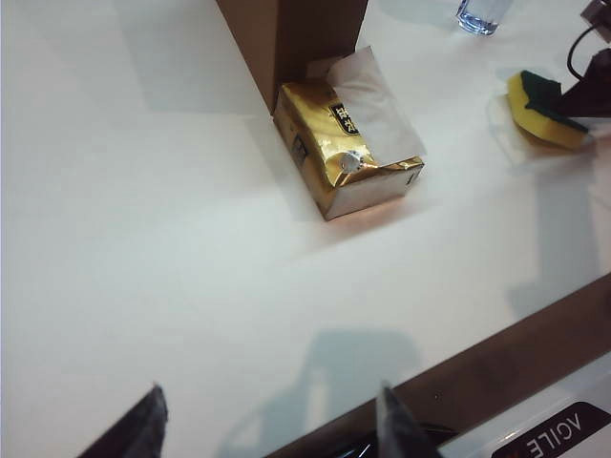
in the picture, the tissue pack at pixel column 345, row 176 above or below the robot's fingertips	above
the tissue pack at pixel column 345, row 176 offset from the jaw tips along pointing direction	30.2 centimetres
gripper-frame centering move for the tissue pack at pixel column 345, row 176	3.5 centimetres to the right, 6.8 centimetres down
